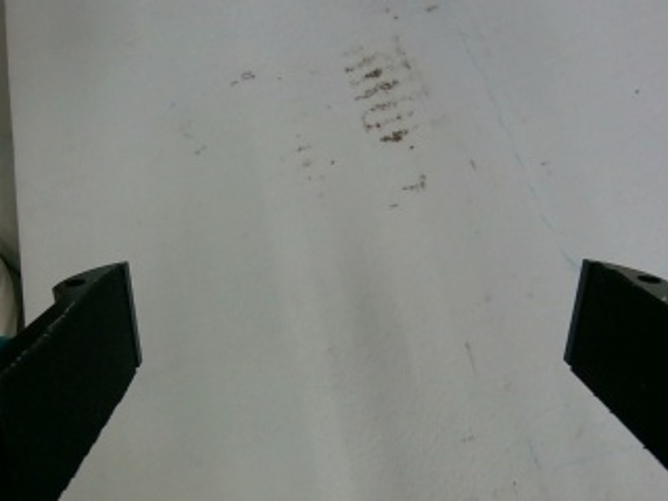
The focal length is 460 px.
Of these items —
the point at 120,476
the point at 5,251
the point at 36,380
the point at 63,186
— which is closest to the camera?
the point at 36,380

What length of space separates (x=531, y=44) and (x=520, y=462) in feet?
0.78

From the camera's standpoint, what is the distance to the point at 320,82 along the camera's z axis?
28.6 centimetres

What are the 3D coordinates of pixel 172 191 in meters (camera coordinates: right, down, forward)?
(-0.099, -0.036, 0.270)

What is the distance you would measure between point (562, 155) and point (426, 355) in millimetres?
138

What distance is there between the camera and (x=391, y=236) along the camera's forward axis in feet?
0.84

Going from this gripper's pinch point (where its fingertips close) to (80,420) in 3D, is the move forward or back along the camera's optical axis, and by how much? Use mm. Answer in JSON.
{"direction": "back", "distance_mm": 39}

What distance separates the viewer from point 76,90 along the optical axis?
0.29 meters

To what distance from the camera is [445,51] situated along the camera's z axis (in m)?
0.29

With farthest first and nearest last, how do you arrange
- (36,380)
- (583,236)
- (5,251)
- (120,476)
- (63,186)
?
(5,251) → (63,186) → (583,236) → (120,476) → (36,380)

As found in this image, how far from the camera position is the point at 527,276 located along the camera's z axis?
9.75 inches

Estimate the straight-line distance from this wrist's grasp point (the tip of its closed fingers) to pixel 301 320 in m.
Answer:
0.14

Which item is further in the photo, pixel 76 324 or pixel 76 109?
pixel 76 109

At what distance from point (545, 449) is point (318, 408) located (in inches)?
4.38

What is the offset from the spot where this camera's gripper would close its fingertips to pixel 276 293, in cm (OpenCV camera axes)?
(-3.3, 1.7, 13.8)

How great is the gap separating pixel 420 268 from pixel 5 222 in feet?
1.22

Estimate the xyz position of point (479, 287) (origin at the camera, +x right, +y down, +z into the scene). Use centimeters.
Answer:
(7.7, 1.9, 24.7)

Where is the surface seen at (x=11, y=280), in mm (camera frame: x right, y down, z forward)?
(-287, 27, 383)

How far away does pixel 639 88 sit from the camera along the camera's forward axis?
27.4 centimetres

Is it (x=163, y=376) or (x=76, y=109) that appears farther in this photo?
(x=76, y=109)

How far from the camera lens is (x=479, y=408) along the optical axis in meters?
0.23

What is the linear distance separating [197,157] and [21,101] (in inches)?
5.40

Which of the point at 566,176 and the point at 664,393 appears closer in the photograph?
the point at 664,393

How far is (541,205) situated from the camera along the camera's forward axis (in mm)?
258

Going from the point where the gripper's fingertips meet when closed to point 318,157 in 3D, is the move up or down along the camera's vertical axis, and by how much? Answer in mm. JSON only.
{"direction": "up", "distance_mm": 62}

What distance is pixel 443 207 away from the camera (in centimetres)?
26.0

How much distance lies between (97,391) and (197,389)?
0.17 meters
